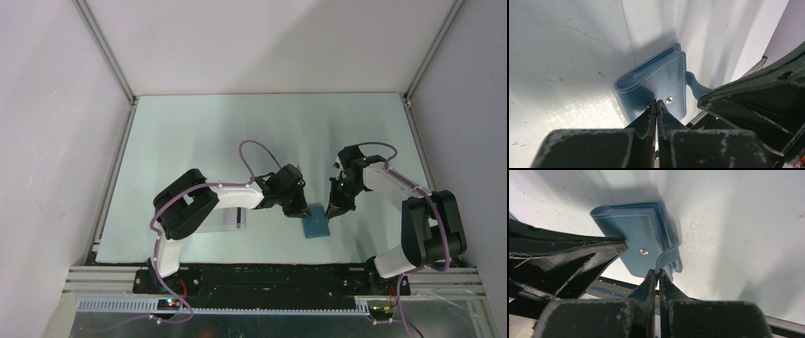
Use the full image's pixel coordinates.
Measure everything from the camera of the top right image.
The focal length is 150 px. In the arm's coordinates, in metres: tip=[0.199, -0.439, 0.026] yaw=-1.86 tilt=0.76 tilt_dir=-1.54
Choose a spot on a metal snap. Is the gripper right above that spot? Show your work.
Metal snap: at (669, 100)
Going straight down, the gripper lands at: (645, 95)
Error right in the picture ≈ 0.020 m
Error up in the picture ≈ -0.010 m
Picture right, in the arm's axes = (cos(yaw), sin(yaw)) = (cos(-1.86), sin(-1.86)) = (-0.285, -0.958)
Picture up, in the arm's axes = (-sin(yaw), cos(yaw)) = (0.958, -0.285)
Move = error right * picture right + error up * picture up = 0.020 * (-0.285, -0.958) + (-0.010) * (0.958, -0.285) = (-0.015, -0.016) m
Target = tip + move = (0.199, -0.439) + (-0.015, -0.016) = (0.184, -0.455) m
Distance to move = sqrt((-0.015)^2 + (-0.016)^2) = 0.022 m
Lined up (within 0.02 m)? 0.022 >= 0.02, so no
